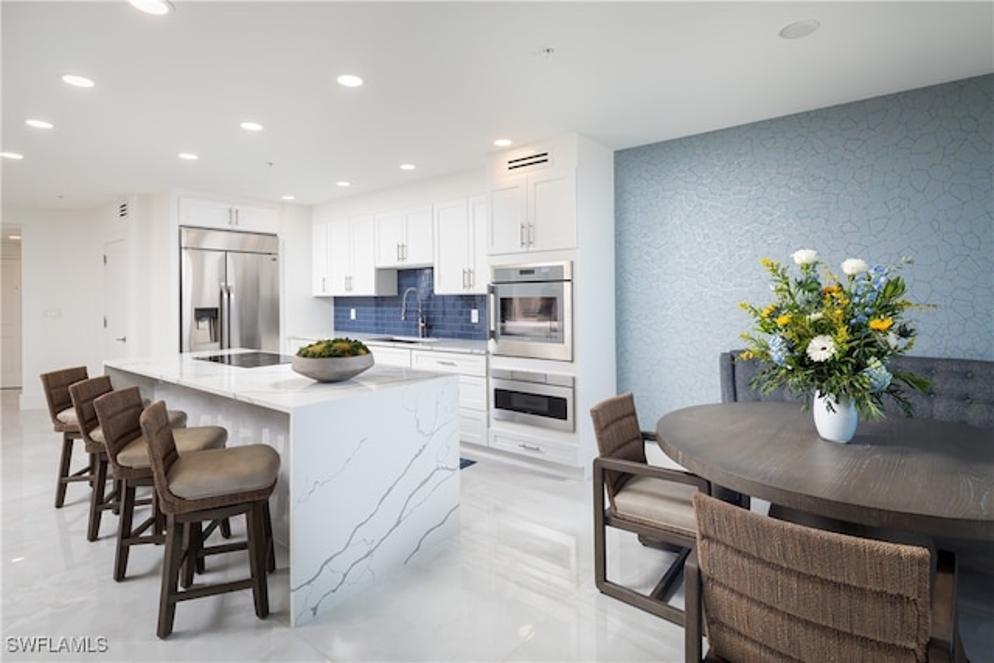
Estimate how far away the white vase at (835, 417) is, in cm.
180.2
